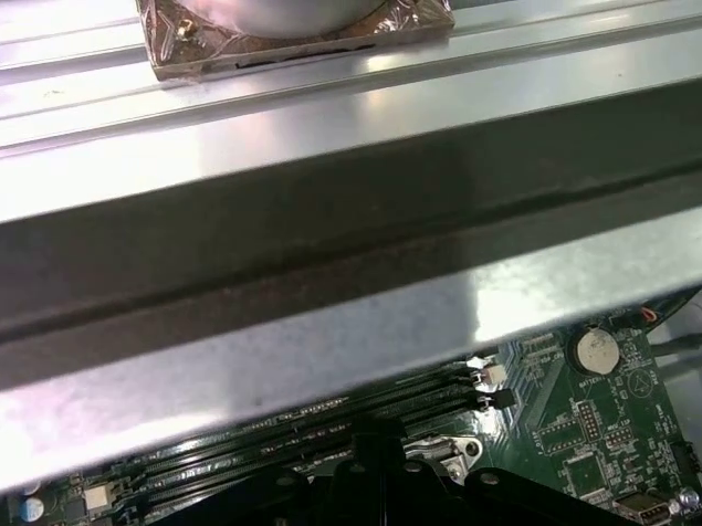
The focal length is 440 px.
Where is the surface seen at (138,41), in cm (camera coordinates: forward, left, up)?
(22.5, 10.9, 11.4)

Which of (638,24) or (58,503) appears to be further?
(638,24)

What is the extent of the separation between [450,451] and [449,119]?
0.167 m

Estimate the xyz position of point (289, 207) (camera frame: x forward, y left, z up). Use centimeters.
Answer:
(3.5, 0.5, 0.4)

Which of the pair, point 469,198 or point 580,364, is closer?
point 469,198

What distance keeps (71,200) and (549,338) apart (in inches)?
9.04

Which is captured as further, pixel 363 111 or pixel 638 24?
pixel 638 24

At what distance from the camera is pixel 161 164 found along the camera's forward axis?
21.3 cm

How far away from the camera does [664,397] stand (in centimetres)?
19.7

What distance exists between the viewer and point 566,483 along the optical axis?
0.605 ft

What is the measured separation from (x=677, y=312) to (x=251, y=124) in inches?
9.25

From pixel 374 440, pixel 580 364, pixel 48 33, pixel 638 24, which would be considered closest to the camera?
pixel 374 440

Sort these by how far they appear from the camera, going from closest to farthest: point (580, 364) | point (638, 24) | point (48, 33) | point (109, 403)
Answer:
point (109, 403) < point (580, 364) < point (48, 33) < point (638, 24)

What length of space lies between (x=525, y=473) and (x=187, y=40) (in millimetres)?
256

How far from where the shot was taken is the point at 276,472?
0.105 metres

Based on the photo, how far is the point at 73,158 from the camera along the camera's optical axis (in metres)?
0.208

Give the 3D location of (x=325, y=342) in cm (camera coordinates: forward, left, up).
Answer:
(3.4, 0.2, -0.6)

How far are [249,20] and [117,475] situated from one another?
0.684ft

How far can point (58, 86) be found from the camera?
214 millimetres

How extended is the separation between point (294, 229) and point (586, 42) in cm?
29.6

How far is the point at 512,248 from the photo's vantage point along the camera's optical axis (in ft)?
0.123

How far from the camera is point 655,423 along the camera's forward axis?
19.4 cm

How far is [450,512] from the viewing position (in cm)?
8.4
